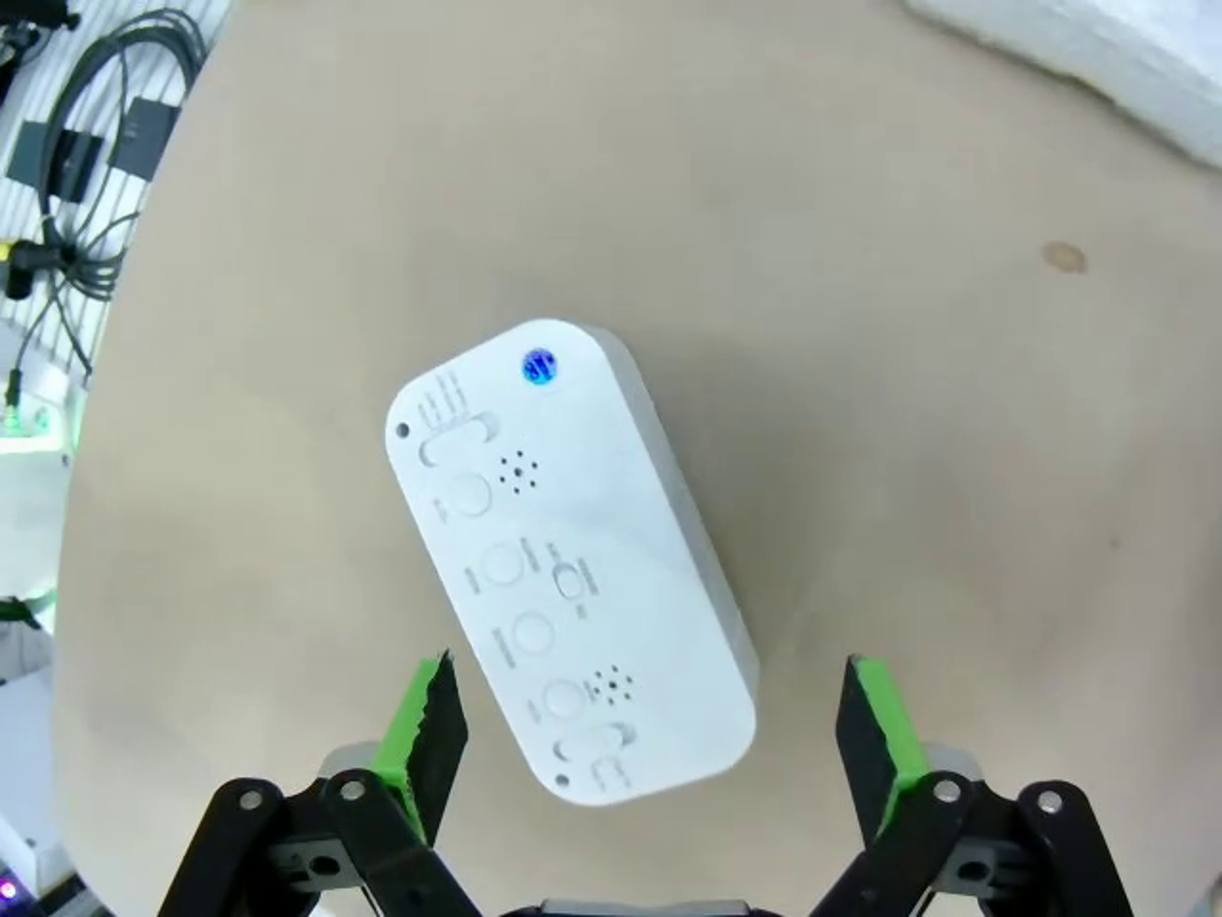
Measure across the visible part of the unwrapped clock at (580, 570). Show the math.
Real size ≈ 13.2 cm
Edges: (481, 343), (673, 785)
Size in the image = sqrt((673 - 481)^2 + (785 - 343)^2) = 482 px
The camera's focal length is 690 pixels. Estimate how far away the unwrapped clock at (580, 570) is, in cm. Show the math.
Distance = focal length * real size / size in the image = 690 * 13.2 / 482 = 18.9 cm
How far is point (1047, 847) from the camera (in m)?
0.07
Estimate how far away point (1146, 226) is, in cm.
17.9
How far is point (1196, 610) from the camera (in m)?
0.19
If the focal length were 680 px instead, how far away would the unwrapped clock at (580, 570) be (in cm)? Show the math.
Distance = focal length * real size / size in the image = 680 * 13.2 / 482 = 18.6 cm
